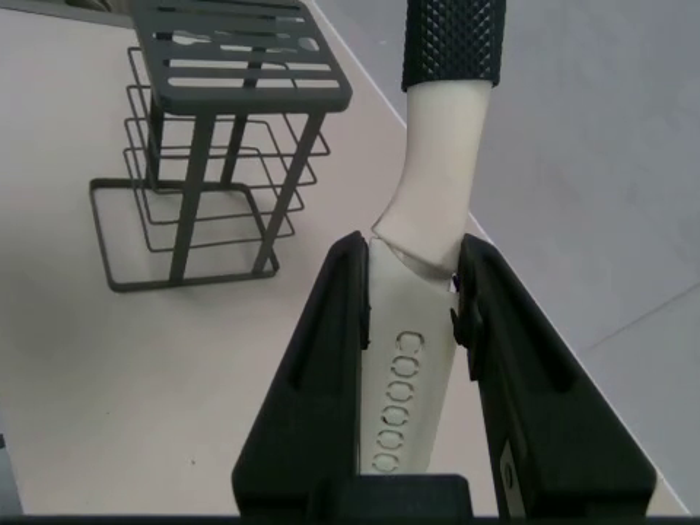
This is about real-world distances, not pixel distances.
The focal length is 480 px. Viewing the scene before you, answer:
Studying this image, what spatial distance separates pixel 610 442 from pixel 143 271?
369mm

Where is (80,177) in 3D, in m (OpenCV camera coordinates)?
(-0.219, -0.070, 0.402)

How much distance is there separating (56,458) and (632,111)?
61.9 centimetres

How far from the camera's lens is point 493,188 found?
26.95 inches

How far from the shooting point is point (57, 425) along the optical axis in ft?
0.976

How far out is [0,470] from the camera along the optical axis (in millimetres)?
861

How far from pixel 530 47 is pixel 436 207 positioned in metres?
0.598

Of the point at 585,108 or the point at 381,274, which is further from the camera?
the point at 585,108

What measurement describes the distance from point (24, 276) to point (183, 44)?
0.204 m

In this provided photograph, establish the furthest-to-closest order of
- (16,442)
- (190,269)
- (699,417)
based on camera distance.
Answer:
(699,417) → (190,269) → (16,442)

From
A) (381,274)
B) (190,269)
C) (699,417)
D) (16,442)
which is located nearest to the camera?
(381,274)

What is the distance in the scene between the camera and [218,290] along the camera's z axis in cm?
39.7

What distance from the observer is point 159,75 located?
0.257 m

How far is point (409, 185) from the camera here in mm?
113

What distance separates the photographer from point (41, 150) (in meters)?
0.401

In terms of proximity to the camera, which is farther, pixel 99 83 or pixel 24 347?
pixel 99 83

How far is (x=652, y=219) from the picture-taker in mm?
527

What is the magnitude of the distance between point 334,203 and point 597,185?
32.7 centimetres

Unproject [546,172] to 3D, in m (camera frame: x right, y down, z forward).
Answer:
(0.262, -0.119, 0.619)

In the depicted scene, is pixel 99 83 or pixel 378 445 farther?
pixel 99 83

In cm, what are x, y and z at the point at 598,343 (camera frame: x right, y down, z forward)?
(32.3, 10.6, 59.7)

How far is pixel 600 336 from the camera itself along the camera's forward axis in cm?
60.0

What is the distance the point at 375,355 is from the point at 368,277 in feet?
0.066
